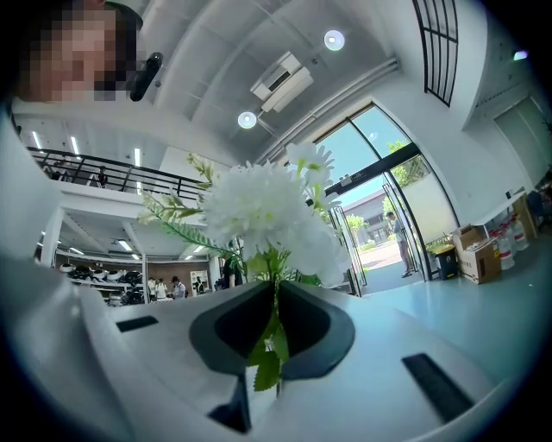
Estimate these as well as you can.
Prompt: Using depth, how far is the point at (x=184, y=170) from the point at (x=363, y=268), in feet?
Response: Roughly 18.7 feet.

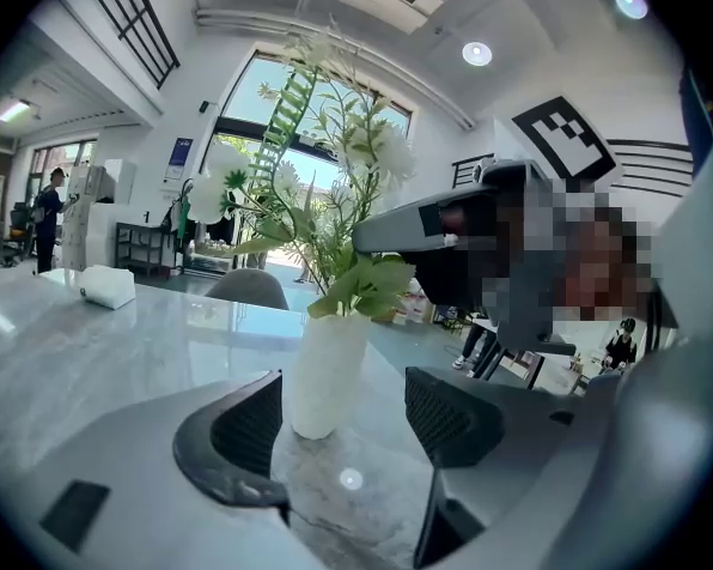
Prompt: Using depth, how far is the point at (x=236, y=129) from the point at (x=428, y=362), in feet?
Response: Roughly 15.3 feet.

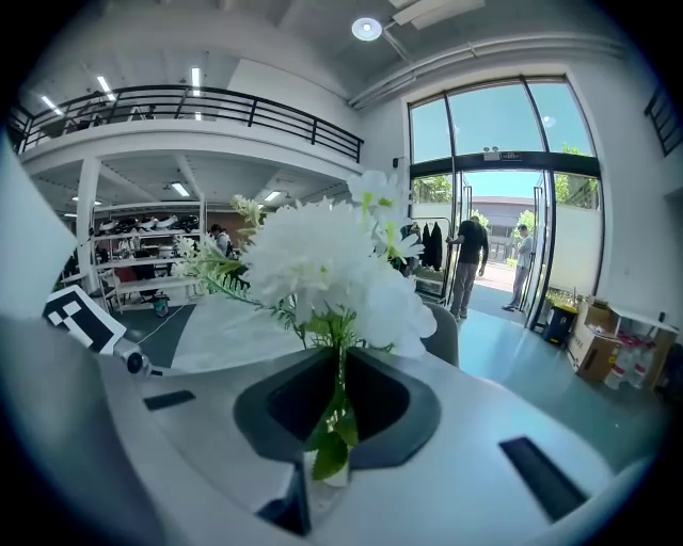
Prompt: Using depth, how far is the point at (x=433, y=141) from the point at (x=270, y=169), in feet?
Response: Roughly 11.6 feet.

